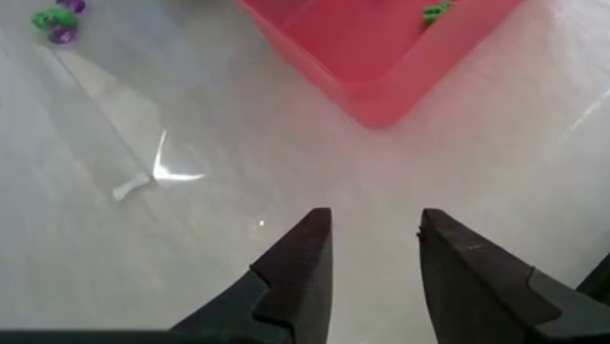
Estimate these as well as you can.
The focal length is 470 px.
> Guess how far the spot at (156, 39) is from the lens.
34.9 cm
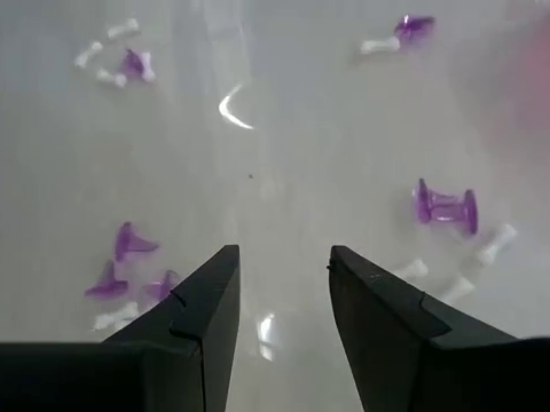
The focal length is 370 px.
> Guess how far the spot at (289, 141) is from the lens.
22.8 cm
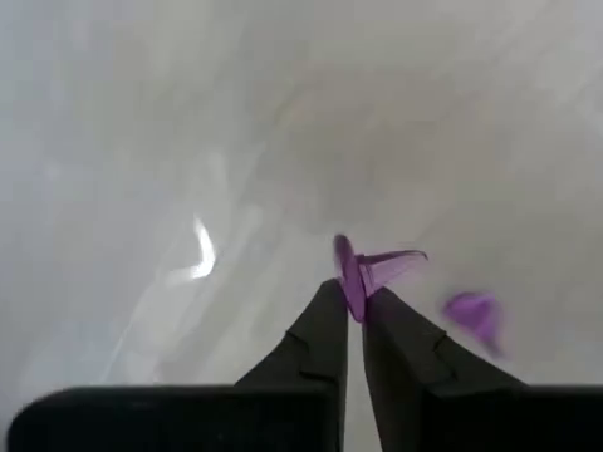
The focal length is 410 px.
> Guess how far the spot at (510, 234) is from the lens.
12.9 cm
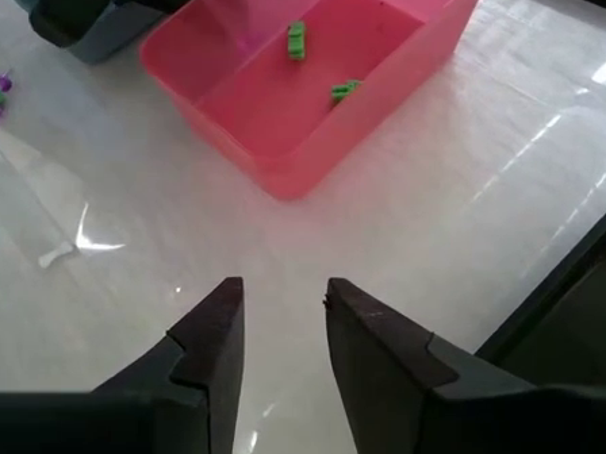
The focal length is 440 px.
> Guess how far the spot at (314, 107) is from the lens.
30.2 cm
